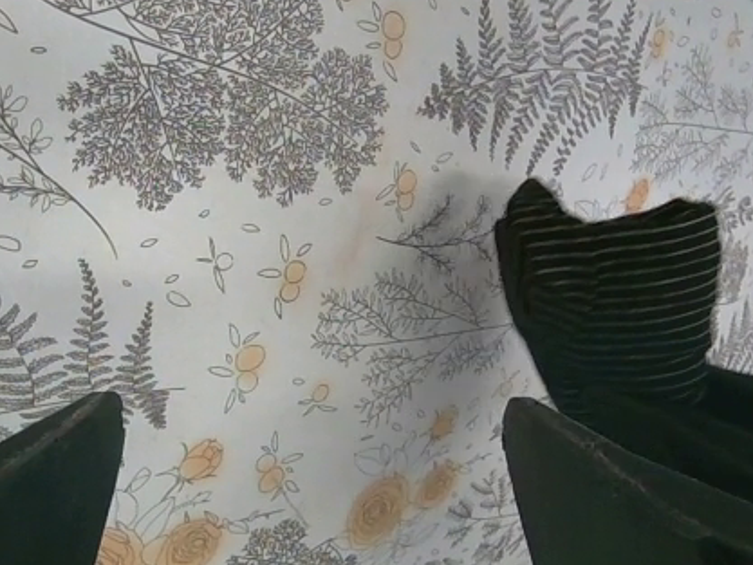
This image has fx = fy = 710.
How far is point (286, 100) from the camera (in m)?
0.239
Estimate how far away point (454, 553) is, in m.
0.413
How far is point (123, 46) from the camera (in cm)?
20.1
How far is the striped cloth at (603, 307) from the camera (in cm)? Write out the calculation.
Actual span ≈ 7.4 cm
Edges: (507, 296), (711, 321)
Span in the image = √((711 − 507)² + (321 − 296)²) = 206 px
Distance = focal length × actual span / span in the image = 710 × 7.4 / 206 = 25.5 cm
